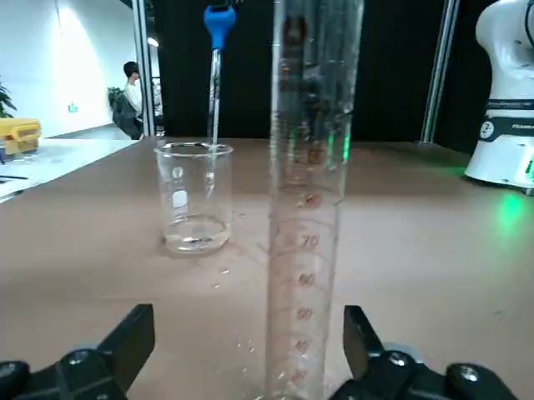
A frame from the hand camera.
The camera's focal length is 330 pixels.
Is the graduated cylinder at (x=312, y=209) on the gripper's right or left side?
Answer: right
